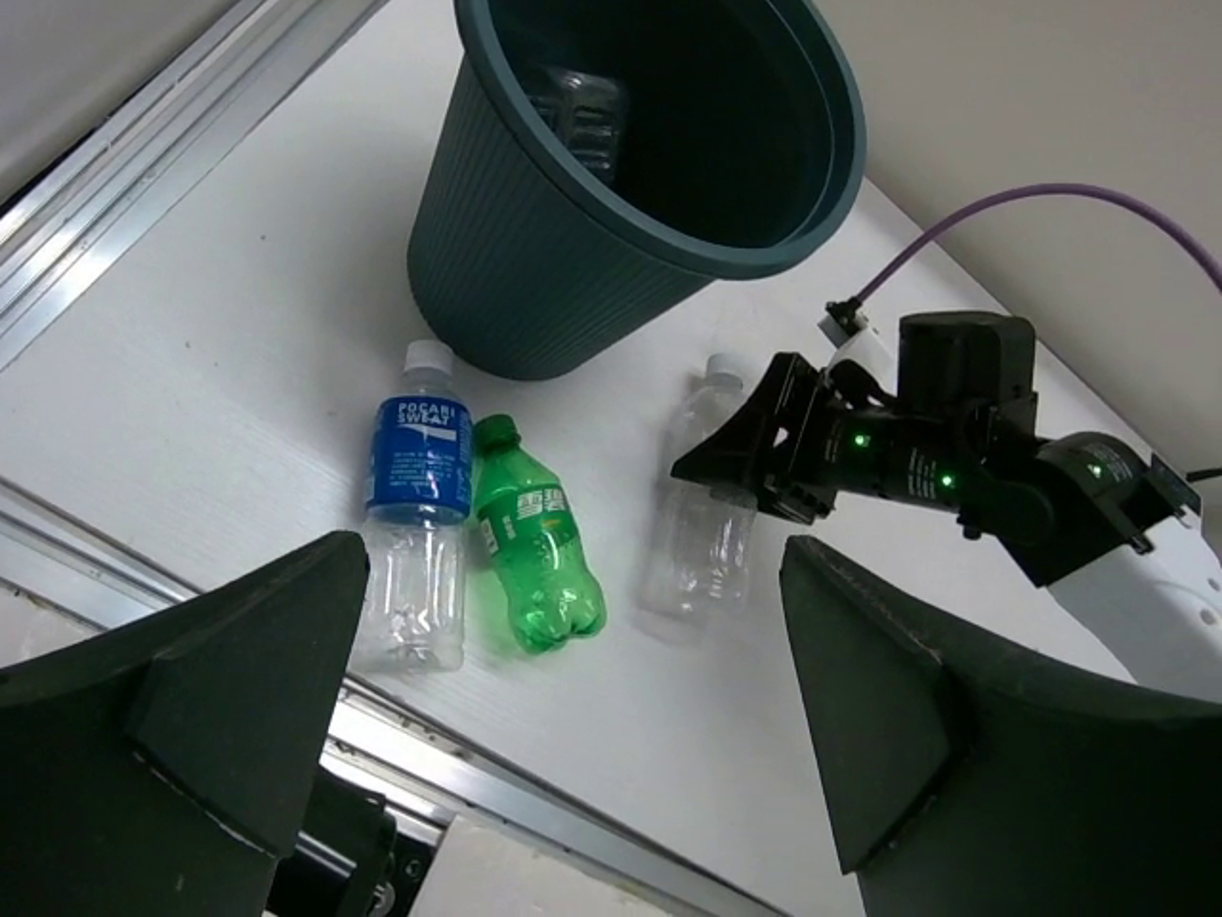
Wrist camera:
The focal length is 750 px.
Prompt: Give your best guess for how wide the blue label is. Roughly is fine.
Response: It's about 6 centimetres across.

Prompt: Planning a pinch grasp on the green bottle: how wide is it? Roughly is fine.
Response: Around 6 centimetres across.

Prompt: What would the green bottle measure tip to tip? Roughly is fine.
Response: I'd say 16 centimetres.

